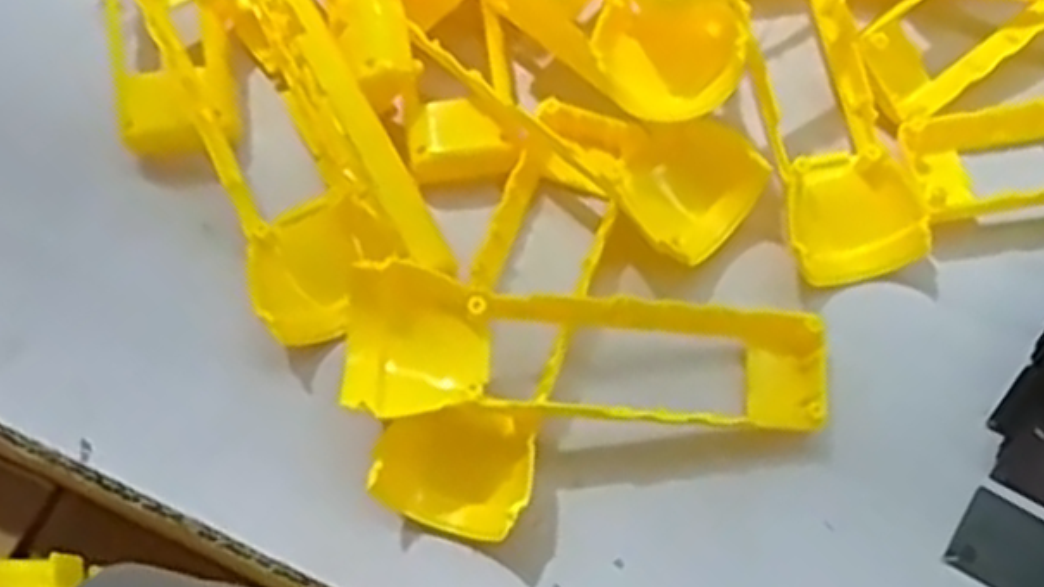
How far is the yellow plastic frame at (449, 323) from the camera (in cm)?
38.3
